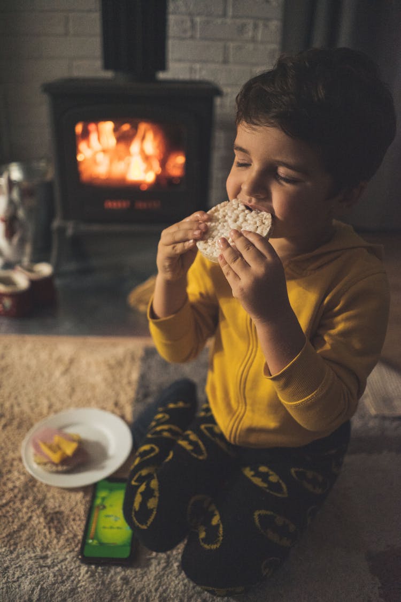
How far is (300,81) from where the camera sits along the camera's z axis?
681 mm

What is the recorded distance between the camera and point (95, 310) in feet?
5.85

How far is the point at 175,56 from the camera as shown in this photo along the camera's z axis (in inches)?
78.0

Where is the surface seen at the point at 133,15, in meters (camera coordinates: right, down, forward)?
(-0.23, -0.97, 1.61)

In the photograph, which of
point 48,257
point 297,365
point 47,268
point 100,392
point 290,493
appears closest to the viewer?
point 297,365

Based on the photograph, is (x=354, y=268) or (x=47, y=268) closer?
(x=354, y=268)

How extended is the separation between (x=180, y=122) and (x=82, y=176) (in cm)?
43

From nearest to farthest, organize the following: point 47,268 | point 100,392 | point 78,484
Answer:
point 78,484 < point 100,392 < point 47,268

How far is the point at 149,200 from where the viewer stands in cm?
187

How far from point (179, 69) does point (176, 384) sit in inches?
56.6

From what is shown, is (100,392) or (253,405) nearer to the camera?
(253,405)

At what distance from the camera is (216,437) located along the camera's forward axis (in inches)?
39.0

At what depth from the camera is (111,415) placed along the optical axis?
122 cm

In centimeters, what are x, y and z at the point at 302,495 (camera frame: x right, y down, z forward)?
(19, 36, 88)

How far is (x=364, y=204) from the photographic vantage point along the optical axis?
1.03 m

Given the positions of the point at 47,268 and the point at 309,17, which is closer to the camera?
the point at 309,17

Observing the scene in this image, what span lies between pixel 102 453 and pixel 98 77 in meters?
1.59

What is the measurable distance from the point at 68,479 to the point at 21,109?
172 cm

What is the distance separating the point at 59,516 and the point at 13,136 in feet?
5.77

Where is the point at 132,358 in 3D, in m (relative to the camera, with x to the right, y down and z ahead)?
(-0.21, 0.18, 1.50)

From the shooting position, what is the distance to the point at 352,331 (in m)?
0.79

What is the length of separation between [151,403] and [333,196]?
0.71 m

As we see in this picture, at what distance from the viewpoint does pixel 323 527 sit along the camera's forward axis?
1010mm
